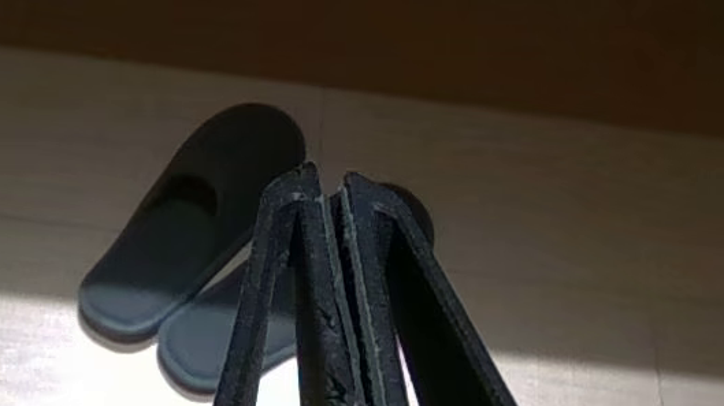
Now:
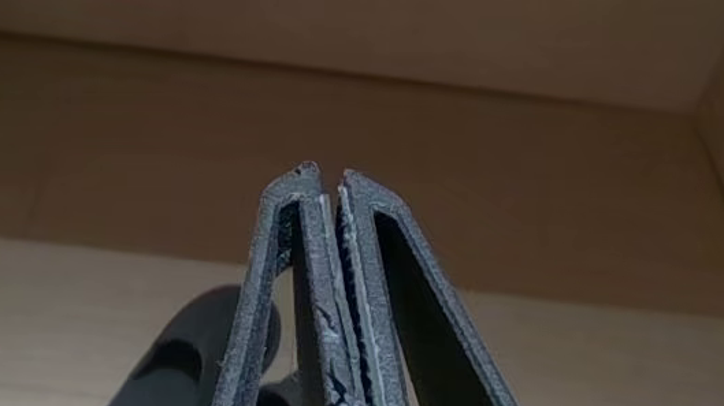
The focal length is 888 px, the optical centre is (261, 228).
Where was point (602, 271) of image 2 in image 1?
[667, 90]
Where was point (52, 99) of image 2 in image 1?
out of view
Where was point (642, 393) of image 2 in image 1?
[698, 232]
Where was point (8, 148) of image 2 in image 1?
out of view
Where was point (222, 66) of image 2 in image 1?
out of view
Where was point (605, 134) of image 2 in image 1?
out of view
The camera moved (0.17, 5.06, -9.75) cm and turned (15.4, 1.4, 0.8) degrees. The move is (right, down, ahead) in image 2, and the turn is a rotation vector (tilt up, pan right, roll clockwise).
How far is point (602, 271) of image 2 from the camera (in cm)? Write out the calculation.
Same point in image 1: (667, 90)
Lens distortion: small
Corrected for the turn = (667, 90) rotated by (-15.4, -1.4, -0.8) degrees = (638, 325)
Parallax in y = 325 − 271 = 54 px
Pixels from centre = 325 − 228 = 97 px
Depth = (focal length × move down − pixels from centre × move ahead) / parallax = (888 × 5.06 − 97 × (-9.75)) / 54 = (4493.28 − (-945.75)) / 54 = 5439.03 / 54 = 100.7 cm
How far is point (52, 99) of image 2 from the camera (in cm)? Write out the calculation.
Same point in image 1: out of view, so can't triangulate
Depth by eye ≈ 116.5 cm
